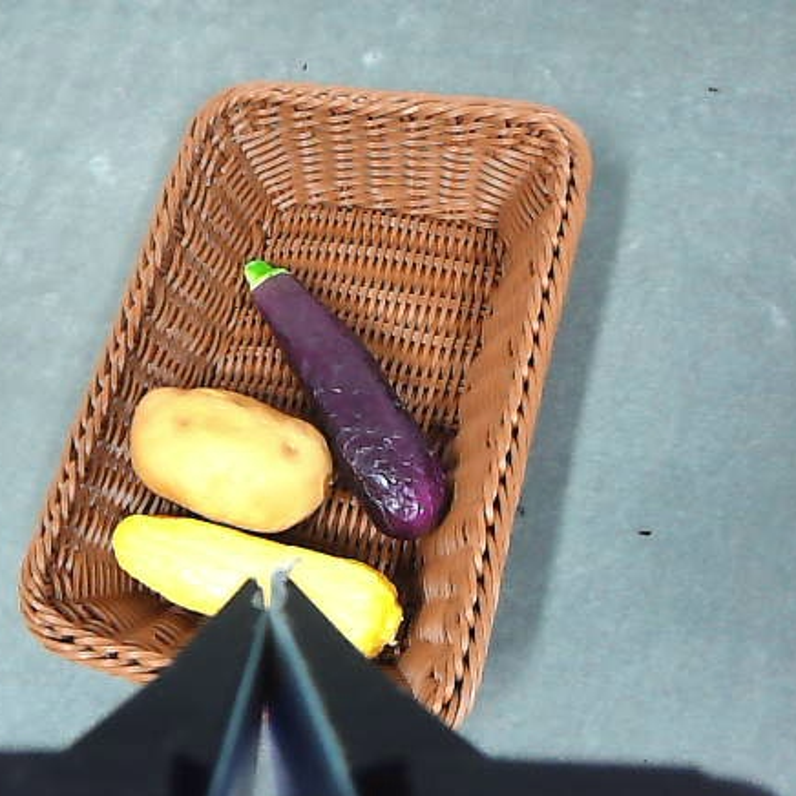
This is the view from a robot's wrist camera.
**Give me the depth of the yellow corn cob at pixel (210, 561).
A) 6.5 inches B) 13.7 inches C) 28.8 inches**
B

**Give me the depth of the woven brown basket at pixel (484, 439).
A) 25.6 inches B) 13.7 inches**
B

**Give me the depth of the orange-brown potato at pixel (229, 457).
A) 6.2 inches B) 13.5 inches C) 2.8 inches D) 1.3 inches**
B

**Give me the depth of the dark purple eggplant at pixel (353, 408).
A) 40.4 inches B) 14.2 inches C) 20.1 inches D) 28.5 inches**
B

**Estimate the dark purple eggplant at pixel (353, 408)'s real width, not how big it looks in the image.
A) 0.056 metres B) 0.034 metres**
B

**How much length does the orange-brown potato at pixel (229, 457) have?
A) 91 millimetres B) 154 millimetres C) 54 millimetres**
A

